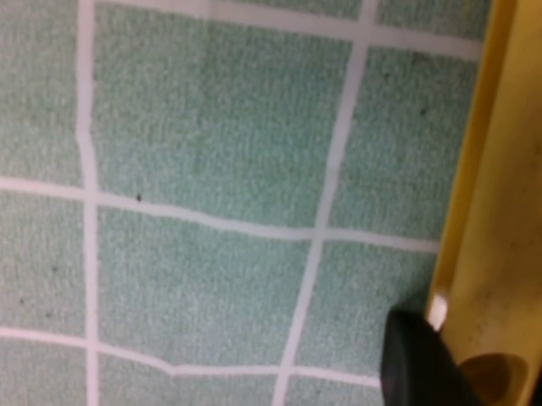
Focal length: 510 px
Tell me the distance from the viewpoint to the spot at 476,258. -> 3.9 inches
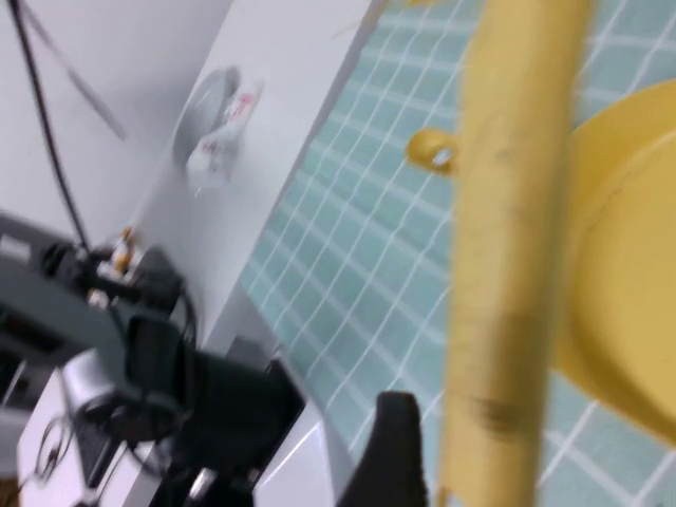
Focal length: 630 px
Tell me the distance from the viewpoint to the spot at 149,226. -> 41.9 inches
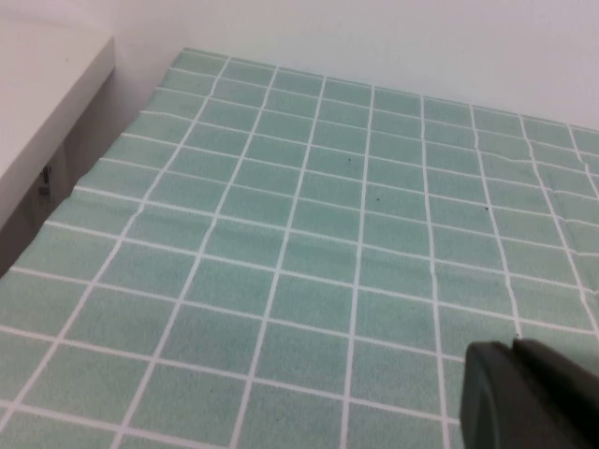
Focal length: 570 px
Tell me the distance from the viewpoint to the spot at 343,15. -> 20.9 inches
